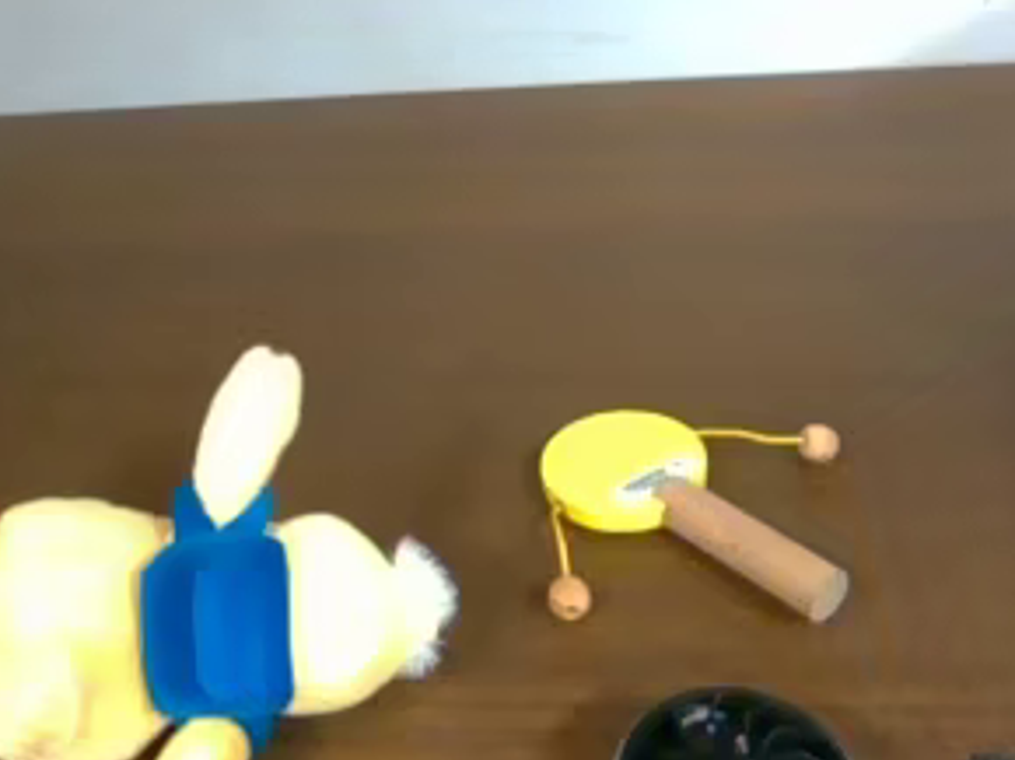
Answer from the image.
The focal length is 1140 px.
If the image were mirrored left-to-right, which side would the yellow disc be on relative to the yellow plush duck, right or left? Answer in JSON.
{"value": "left"}
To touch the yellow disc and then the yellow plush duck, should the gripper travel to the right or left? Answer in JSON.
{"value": "left"}
